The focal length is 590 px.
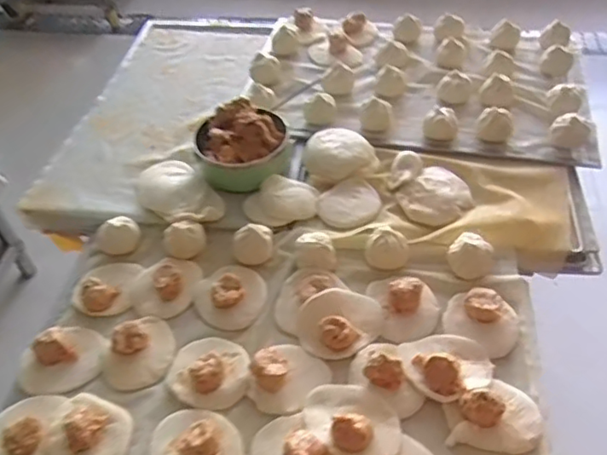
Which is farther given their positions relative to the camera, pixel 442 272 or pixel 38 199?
pixel 38 199

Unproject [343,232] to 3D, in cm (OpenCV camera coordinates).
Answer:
(5.4, 0.6, 80.2)

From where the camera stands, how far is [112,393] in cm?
67.3

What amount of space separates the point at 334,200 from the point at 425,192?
13.1 centimetres

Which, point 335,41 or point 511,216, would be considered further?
point 335,41

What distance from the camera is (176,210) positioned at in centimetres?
82.5

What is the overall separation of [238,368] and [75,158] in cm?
48.7

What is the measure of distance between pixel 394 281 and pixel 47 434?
42.8cm

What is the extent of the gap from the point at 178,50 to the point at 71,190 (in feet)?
1.396

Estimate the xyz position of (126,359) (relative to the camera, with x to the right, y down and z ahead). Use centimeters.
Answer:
(-21.3, 15.9, 70.5)

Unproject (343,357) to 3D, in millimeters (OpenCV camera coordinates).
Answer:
(46, 152, 685)

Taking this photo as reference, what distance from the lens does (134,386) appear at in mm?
675

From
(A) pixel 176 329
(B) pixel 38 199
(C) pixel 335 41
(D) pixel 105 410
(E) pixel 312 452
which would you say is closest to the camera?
(E) pixel 312 452

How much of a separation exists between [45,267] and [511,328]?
5.113 feet

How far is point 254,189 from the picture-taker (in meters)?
0.898

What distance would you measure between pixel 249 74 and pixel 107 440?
0.692 meters

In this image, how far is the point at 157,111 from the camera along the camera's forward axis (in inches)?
41.29

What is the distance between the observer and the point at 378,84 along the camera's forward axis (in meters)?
1.024

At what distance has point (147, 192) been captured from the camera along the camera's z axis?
84.8 cm

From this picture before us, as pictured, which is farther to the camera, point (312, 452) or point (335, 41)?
point (335, 41)

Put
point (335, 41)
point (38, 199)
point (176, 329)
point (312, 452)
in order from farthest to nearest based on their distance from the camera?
point (335, 41), point (38, 199), point (176, 329), point (312, 452)

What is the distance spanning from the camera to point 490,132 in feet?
3.026

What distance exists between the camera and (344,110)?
994mm
